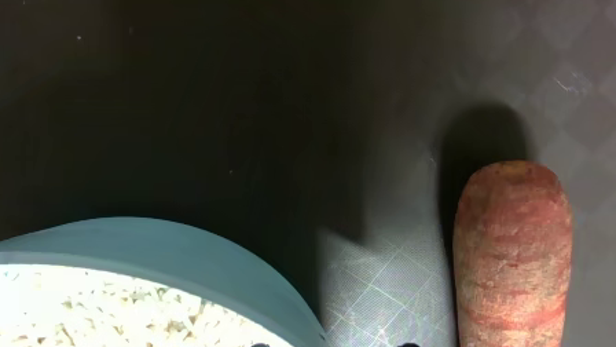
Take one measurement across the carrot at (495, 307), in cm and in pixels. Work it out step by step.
Real size ≈ 2.4 cm
Opposite edges: (457, 307), (564, 307)
Apparent size = 564 - 457 = 107 px
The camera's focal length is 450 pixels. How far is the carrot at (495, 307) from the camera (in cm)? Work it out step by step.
Depth = focal length × real size / apparent size = 450 × 2.4 / 107 = 10.1 cm
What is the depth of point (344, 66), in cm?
10.3
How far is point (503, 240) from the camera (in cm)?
9.5
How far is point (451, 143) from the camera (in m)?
0.111
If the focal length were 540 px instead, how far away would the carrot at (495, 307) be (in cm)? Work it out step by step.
Depth = focal length × real size / apparent size = 540 × 2.4 / 107 = 12.1 cm
